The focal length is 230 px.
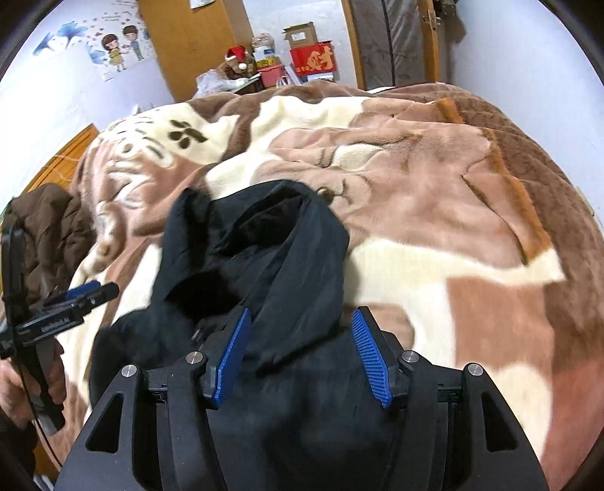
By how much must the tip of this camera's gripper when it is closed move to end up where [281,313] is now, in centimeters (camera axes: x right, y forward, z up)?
(-1.8, 6.8, -1.5)

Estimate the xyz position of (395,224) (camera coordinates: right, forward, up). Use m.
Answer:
(0.135, 0.311, 0.042)

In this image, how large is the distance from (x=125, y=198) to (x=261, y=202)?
43.3 cm

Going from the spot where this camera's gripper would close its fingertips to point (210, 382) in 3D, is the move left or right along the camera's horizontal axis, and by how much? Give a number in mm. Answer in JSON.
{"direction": "left", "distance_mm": 31}

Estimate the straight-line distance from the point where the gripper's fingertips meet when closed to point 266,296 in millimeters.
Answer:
88

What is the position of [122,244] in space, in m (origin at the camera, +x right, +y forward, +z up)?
(-0.462, 0.471, 0.024)

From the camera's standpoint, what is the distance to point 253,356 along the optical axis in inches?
7.84

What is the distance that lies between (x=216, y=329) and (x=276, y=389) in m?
0.087

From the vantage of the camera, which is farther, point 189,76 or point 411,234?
point 189,76

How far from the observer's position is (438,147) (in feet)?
1.181

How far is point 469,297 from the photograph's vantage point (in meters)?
0.214

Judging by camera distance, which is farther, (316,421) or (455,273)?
(455,273)

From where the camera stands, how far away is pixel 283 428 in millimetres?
160

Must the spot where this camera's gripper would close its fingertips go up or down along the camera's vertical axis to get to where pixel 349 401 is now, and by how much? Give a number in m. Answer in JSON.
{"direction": "down", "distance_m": 0.089}

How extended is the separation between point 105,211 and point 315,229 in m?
0.565

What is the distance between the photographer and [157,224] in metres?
0.447

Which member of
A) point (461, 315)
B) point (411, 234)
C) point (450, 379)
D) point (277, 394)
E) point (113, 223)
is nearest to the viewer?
point (450, 379)

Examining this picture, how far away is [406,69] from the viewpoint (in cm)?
180.8

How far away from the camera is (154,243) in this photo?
1.414 feet

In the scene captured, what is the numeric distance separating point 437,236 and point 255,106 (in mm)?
659

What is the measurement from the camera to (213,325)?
0.730 feet

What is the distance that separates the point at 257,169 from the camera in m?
0.426

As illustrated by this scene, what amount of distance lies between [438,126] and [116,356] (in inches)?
27.28

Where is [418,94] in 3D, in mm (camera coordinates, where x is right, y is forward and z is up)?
(391, 562, 529)

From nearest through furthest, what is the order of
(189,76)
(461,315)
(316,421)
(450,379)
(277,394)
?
(450,379), (316,421), (277,394), (461,315), (189,76)

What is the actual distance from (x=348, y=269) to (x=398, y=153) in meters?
0.274
